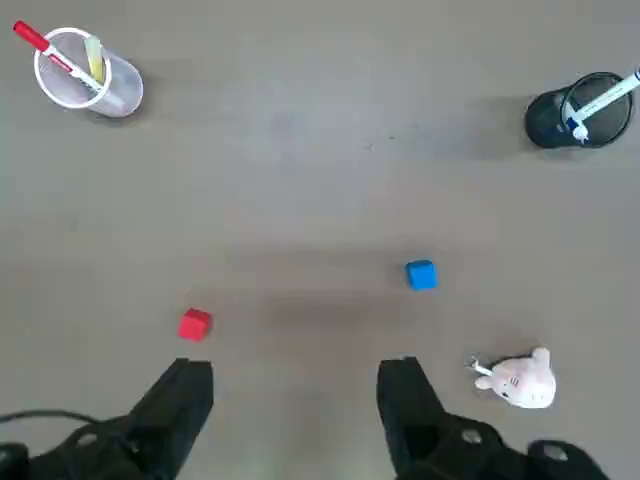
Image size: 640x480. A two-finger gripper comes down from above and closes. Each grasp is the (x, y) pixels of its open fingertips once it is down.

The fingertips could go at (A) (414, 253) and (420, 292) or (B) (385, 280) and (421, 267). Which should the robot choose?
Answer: A

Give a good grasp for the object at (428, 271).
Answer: [[400, 274], [438, 270]]

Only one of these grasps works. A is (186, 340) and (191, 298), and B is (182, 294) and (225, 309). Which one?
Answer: A

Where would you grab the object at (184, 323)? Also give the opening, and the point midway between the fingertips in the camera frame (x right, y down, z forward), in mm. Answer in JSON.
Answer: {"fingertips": [[179, 316], [216, 327]], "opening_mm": 59, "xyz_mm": [-195, 122, 604]}

